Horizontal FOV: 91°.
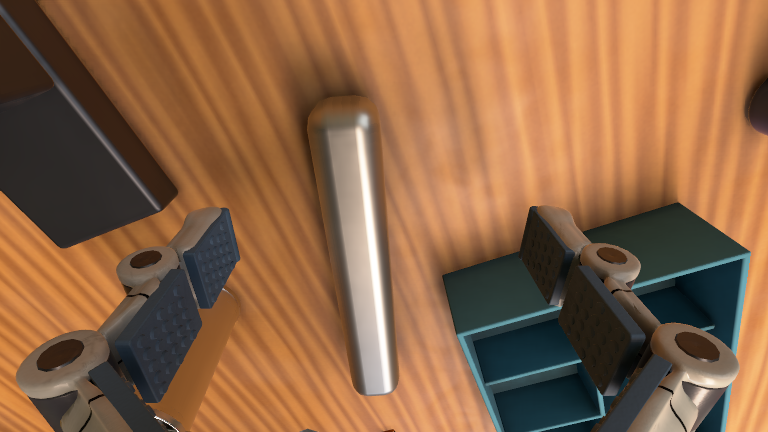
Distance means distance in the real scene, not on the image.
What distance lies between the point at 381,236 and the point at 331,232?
2.3 centimetres

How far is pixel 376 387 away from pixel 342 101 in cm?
16.5

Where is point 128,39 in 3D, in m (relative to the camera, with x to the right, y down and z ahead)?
(-0.104, -0.072, 0.153)

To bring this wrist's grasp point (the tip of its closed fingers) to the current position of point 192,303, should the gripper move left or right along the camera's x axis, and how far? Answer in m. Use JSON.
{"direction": "left", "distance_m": 0.054}

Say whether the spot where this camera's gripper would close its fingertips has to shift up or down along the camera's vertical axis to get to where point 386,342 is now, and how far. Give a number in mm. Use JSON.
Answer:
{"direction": "down", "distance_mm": 63}

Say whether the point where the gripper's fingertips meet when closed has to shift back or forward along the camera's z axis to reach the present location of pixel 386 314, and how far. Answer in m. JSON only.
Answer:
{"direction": "forward", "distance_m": 0.056}

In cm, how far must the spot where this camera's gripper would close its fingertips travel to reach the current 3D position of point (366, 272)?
4.5

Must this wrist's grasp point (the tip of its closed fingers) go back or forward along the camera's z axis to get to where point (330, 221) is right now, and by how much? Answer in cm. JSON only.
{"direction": "forward", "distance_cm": 2.6}

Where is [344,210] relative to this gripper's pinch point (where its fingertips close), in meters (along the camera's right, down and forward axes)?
(-0.016, -0.008, 0.022)

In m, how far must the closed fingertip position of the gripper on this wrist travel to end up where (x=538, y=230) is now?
0.055

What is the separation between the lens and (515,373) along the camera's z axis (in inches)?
8.51

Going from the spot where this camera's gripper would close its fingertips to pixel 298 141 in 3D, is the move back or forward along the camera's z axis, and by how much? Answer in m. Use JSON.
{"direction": "forward", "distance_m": 0.037}

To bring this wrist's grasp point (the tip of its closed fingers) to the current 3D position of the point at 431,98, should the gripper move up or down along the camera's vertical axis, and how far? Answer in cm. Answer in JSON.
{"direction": "up", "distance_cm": 5.8}

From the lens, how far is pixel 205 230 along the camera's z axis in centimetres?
11.9

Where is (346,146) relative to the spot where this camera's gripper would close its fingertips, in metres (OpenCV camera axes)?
(-0.013, -0.033, 0.007)

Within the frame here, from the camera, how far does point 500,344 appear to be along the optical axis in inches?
9.26

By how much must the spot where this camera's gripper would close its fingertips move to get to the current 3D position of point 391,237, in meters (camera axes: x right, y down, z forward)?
(0.005, 0.006, 0.065)

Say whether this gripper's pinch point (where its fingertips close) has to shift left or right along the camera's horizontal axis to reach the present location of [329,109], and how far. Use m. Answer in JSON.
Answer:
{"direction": "left", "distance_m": 0.020}

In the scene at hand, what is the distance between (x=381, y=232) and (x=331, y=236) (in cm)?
2.3

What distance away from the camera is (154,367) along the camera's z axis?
8.9 cm
